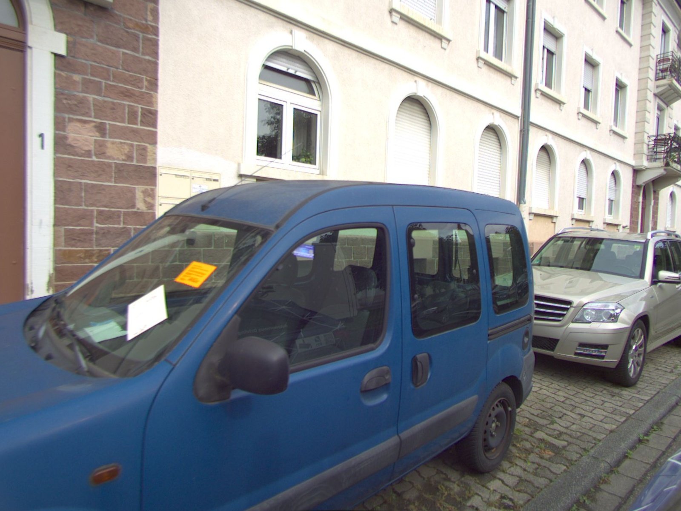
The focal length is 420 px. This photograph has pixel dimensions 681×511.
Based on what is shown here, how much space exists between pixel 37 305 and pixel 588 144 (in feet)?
46.6

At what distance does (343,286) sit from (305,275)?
0.82m

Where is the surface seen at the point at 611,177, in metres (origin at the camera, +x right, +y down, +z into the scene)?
(9.36, -2.60, 14.55)

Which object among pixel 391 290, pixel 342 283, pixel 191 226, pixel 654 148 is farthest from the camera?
pixel 654 148

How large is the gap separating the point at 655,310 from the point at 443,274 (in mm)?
3325

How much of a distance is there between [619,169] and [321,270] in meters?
16.0

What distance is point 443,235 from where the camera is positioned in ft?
7.62

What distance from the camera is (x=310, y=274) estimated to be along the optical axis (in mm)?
2531

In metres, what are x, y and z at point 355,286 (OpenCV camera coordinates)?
(0.11, 0.23, 3.35)

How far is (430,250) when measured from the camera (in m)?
2.40

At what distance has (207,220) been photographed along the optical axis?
6.40ft

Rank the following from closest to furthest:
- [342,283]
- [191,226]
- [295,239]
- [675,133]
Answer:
[295,239], [191,226], [342,283], [675,133]

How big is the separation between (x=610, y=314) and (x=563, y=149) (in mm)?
8620

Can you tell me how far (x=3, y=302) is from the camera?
2.13 meters

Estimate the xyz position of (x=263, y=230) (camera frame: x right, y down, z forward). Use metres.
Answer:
(-0.31, -0.09, 1.67)

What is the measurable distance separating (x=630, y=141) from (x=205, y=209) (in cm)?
1756

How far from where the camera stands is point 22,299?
7.13 feet

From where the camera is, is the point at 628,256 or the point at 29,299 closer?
the point at 29,299

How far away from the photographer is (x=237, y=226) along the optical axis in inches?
68.8

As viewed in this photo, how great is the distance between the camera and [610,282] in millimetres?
4694

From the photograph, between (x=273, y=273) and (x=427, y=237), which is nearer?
(x=427, y=237)

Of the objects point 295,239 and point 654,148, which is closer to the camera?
point 295,239

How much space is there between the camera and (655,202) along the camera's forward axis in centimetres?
1729
